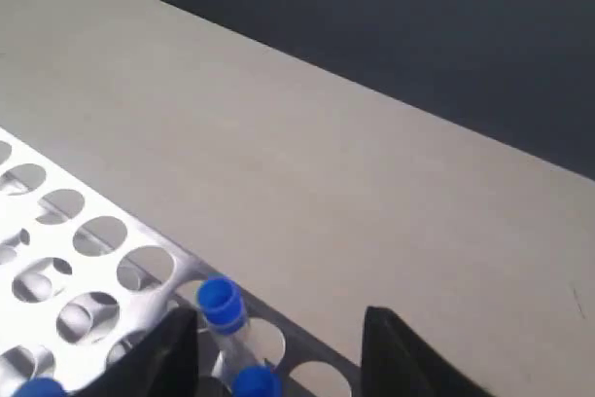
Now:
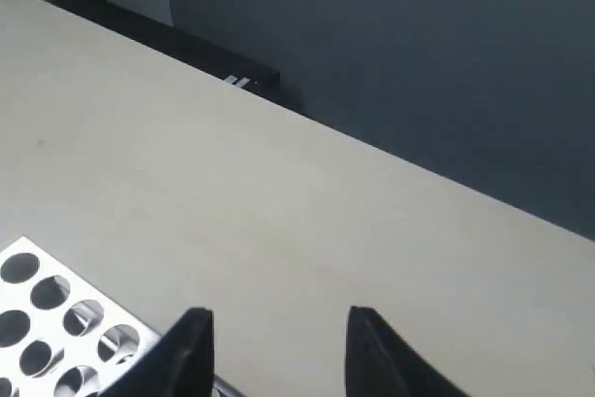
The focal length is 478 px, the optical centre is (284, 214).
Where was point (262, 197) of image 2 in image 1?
[230, 112]
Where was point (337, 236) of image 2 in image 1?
[307, 152]
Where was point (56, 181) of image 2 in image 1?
[10, 84]
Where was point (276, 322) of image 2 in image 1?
[229, 224]
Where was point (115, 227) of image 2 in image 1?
[65, 127]
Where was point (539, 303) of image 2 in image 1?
[521, 224]
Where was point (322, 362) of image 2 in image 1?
[275, 263]
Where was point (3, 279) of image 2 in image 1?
out of view
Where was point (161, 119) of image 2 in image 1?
[132, 39]
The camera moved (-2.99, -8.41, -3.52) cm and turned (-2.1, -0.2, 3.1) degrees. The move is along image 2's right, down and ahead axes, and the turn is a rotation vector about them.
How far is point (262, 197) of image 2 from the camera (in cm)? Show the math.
Same point in image 1: (230, 112)
Lens distortion: small
With the camera's turn undone = (230, 112) rotated by (2.1, 0.2, -3.1) degrees = (225, 97)
Disparity in y = 97 − 197 = -100 px
Pixels from centre = 97 − 214 = -117 px
Depth = (focal length × move down − pixels from centre × move ahead) ÷ disparity = (478 × (-8.41) − (-117) × (-3.52)) ÷ (-100) = (-4019.98 − 411.84) ÷ (-100) = -4431.82 ÷ (-100) = 44.3 cm
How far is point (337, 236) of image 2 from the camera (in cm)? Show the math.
Same point in image 1: (307, 152)
Lens distortion: small
With the camera's turn undone = (307, 152) rotated by (2.1, 0.2, -3.1) degrees = (305, 133)
Disparity in y = 133 − 236 = -103 px
Pixels from centre = 133 − 214 = -81 px
Depth = (focal length × move down − pixels from centre × move ahead) ÷ disparity = (478 × (-8.41) − (-81) × (-3.52)) ÷ (-103) = (-4019.98 − 285.12) ÷ (-103) = -4305.1 ÷ (-103) = 41.8 cm
